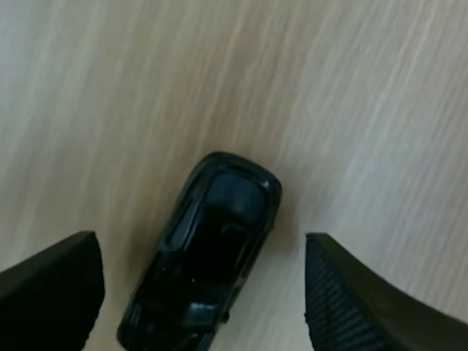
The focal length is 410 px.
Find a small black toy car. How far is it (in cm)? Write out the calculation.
Position in the image: (202, 276)
Endpoints: (158, 243), (243, 283)
Size in the image = √((243 - 158)² + (283 - 243)²) = 94 px
Actual size ≈ 2.7 cm
Distance from the camera = focal length · actual size / size in the image = 410 · 2.7 / 94 = 11.8 cm
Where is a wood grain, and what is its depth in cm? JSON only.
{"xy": [386, 36], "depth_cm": 13.1}
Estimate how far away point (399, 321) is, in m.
0.068
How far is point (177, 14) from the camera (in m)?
0.125
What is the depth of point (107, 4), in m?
0.123
